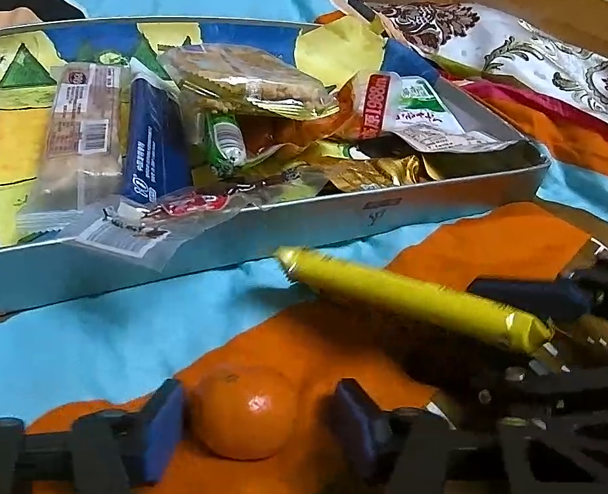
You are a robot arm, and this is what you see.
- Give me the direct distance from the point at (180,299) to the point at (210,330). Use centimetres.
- around 2.1 cm
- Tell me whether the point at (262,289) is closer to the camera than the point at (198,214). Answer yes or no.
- no
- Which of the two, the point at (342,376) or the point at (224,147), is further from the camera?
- the point at (224,147)
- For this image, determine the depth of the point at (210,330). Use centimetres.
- around 18.9 cm
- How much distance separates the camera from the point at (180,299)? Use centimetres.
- around 19.9 cm
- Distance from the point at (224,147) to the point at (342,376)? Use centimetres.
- around 11.0 cm
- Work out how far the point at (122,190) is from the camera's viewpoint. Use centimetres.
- around 19.5 cm
